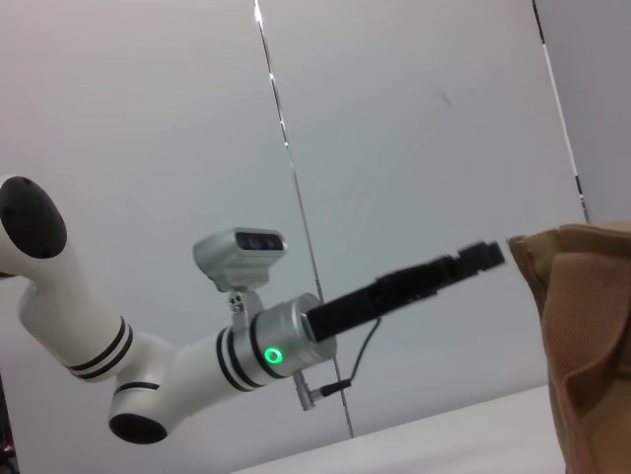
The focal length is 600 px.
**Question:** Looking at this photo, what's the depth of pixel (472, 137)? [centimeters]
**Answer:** about 86.8 centimeters

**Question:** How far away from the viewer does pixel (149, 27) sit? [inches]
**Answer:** about 32.4 inches

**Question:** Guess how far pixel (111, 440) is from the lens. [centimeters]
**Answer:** about 76.2 centimeters

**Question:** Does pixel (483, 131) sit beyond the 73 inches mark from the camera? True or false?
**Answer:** false

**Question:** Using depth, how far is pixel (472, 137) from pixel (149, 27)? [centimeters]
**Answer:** about 47.8 centimeters

